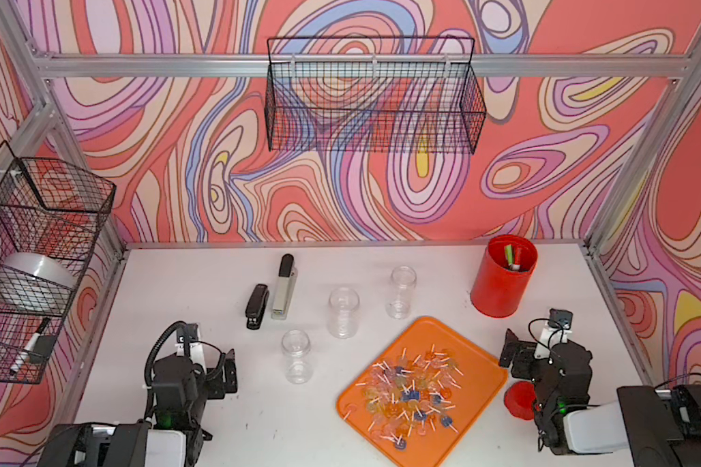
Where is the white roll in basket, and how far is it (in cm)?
(22, 280), 71.1 cm
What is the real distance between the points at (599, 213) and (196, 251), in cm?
99.6
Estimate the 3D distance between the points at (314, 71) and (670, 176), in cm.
75.1
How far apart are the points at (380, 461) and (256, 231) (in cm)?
63.7
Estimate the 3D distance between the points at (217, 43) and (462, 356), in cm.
76.0
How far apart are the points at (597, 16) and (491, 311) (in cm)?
57.8
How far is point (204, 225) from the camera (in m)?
1.223
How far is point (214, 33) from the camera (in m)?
0.894
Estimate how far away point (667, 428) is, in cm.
51.0
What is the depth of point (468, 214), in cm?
120.9
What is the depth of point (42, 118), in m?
0.933
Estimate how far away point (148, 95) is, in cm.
97.1
